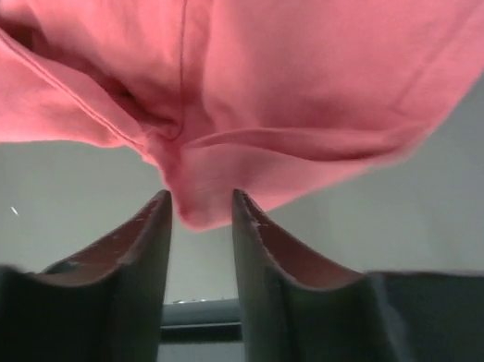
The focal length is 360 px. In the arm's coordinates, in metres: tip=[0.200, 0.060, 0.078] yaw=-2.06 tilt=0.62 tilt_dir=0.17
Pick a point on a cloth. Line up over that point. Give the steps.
Cloth: pixel (270, 57)
Spot straight below the gripper: (219, 171)
Offset right in the image ≈ 0.014 m
Offset up in the image ≈ 0.049 m
Image right, in the arm's axes = (cos(yaw), sin(yaw)) = (cos(-2.06), sin(-2.06)) = (-0.470, -0.883)
Image up, in the arm's axes = (-sin(yaw), cos(yaw)) = (0.883, -0.470)
Move = offset right · image right + offset up · image up = 0.014 · (-0.470, -0.883) + 0.049 · (0.883, -0.470) = (0.037, -0.035) m
Target = tip + move = (0.200, 0.060) + (0.037, -0.035) = (0.237, 0.025) m
Length of the move = √(0.037² + (-0.035)²) = 0.051 m
Lined up to begin with (within 0.02 m)? 0.051 ≥ 0.02, so no
